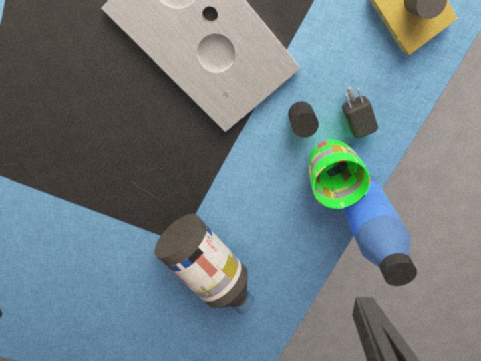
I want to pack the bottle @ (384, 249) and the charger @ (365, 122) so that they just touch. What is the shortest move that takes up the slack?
5.9 cm.

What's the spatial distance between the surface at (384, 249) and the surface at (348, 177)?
10.8 cm.

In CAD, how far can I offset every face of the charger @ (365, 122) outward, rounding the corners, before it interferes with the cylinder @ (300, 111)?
3.0 cm.

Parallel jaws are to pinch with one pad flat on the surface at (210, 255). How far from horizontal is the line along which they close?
40°.

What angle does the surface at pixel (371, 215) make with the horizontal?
90°.

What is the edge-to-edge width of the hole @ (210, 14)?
1.5 cm.

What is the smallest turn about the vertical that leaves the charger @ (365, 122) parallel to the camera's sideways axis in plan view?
64°.

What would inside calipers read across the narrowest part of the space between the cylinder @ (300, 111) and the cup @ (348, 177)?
2.5 cm.

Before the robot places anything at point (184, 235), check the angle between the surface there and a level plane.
90°.

